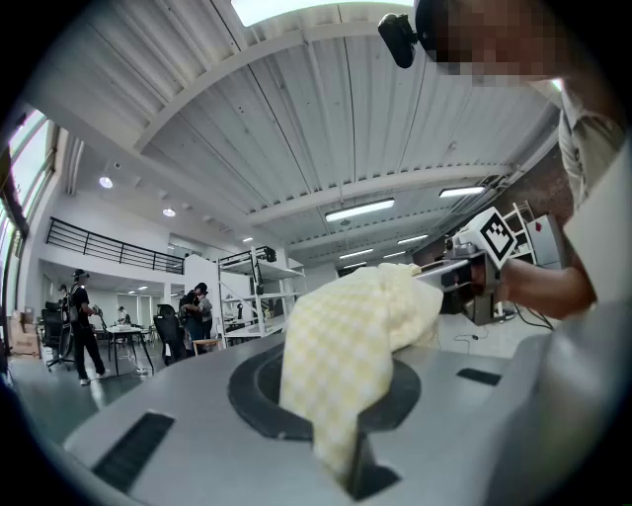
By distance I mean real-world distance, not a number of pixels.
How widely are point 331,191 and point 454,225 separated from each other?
5416mm

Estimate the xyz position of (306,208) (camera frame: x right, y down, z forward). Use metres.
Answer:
(-0.181, -0.731, 2.361)

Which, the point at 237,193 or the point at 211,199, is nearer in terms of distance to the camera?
the point at 211,199

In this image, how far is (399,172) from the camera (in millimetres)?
2079

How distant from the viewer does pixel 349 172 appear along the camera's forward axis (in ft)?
6.562

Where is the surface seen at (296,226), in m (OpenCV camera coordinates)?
(-0.490, -0.608, 3.421)

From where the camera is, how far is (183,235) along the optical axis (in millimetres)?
5798

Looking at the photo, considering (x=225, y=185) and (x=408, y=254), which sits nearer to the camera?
(x=225, y=185)

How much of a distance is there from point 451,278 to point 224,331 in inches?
83.32

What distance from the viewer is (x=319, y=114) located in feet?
3.709

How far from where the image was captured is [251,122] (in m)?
1.069

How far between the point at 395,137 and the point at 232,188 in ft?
7.430

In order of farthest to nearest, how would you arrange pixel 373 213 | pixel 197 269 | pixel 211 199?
1. pixel 197 269
2. pixel 373 213
3. pixel 211 199

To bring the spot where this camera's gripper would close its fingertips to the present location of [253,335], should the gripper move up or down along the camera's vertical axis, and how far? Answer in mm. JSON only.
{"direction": "down", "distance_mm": 862}

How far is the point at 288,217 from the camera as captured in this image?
9.722ft

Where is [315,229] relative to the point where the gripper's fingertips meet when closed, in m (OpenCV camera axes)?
(-0.065, -0.644, 3.663)

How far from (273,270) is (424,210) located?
13.768ft

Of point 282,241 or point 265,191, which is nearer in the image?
point 265,191

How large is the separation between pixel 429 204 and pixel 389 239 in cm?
225.8

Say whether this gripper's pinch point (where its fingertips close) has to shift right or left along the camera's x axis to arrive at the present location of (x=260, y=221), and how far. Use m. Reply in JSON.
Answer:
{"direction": "left", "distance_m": 1.026}

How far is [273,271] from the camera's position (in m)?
2.363

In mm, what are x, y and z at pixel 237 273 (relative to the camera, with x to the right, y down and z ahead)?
(-1260, 322, 2162)

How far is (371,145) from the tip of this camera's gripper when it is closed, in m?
2.123

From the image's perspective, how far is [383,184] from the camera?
2.095 m

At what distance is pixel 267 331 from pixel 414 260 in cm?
709.5

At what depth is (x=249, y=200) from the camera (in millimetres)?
2184

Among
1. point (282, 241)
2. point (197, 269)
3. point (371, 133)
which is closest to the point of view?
point (371, 133)
